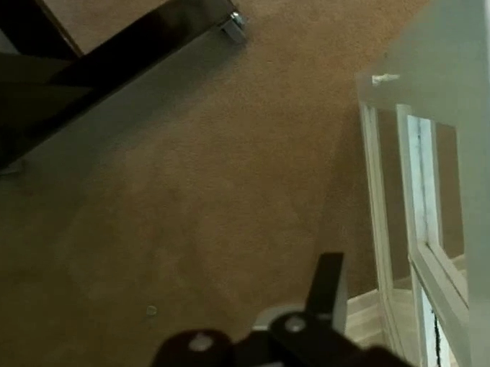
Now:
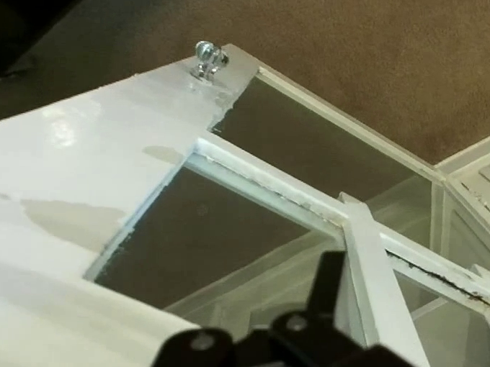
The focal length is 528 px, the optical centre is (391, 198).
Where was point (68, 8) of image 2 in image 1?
[56, 130]
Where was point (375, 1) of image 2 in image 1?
[332, 140]
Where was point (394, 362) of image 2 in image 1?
on the gripper
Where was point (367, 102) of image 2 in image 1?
[317, 226]
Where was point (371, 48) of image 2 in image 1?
[326, 180]
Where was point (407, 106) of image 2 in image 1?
[355, 233]
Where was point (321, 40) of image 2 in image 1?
[281, 169]
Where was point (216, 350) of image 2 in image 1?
on the gripper
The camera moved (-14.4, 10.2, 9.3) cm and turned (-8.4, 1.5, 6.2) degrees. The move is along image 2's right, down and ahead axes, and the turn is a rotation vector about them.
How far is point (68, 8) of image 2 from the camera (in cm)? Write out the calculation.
Match in image 1: (56, 130)
Lens distortion: small
Corrected for the turn = (56, 130) rotated by (8.4, -1.5, -6.2) degrees = (17, 87)
Shift in y = 87 − 8 = 79 px
Pixels from centre = 87 − 198 = -111 px
Depth = (focal length × move down − pixels from centre × move ahead) / shift = (528 × 10.2 − (-111) × 9.3) / 79 = (5385.6 − (-1032.3)) / 79 = 6417.9 / 79 = 81.2 cm
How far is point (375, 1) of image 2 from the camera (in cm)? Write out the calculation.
Match in image 1: (332, 140)
Lens distortion: small
Corrected for the turn = (332, 140) rotated by (8.4, -1.5, -6.2) degrees = (306, 67)
Shift in x = 306 − 375 = -69 px
Pixels from centre = 306 − 391 = -85 px
Depth = (focal length × move right − pixels from centre × move ahead) / shift = (528 × (-14.4) − (-85) × 9.3) / (-69) = (-7603.2 − (-790.5)) / (-69) = -6812.7 / (-69) = 98.7 cm
